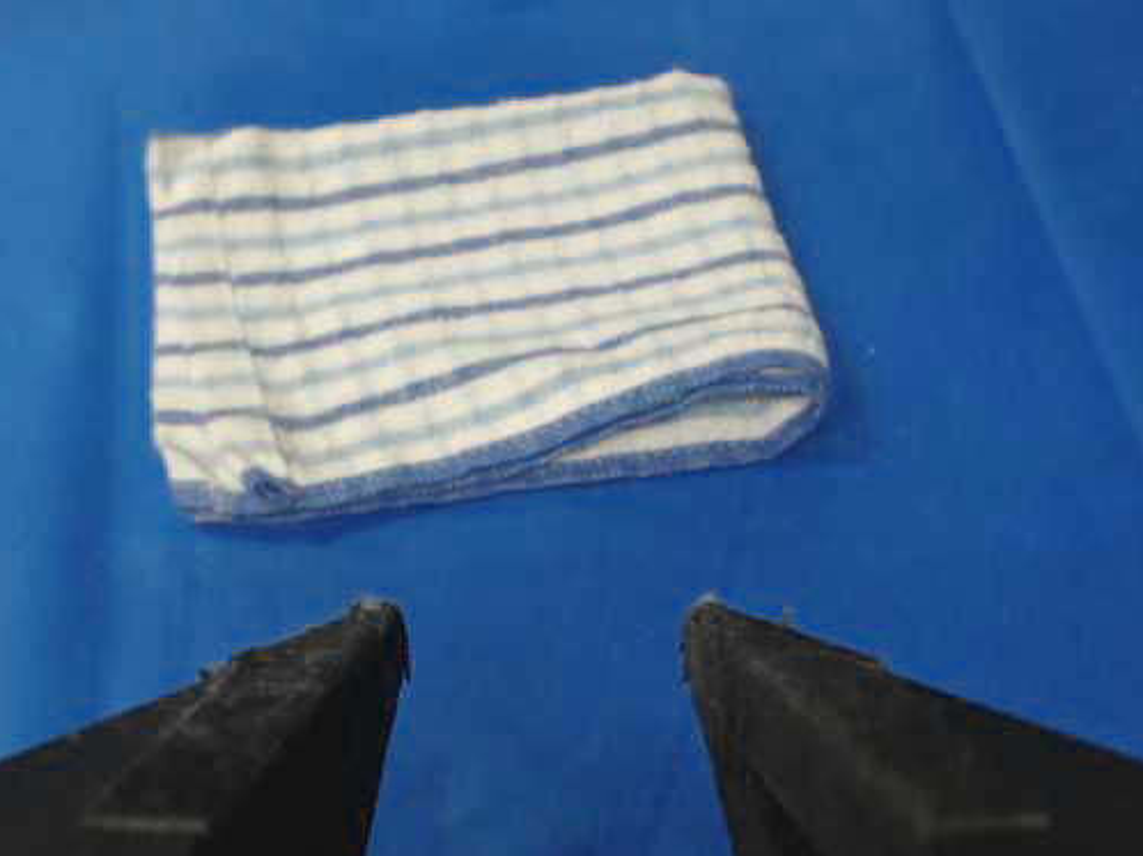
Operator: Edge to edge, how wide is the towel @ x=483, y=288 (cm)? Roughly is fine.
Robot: 18 cm, roughly.
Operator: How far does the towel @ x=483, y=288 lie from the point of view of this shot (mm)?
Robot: About 434 mm.
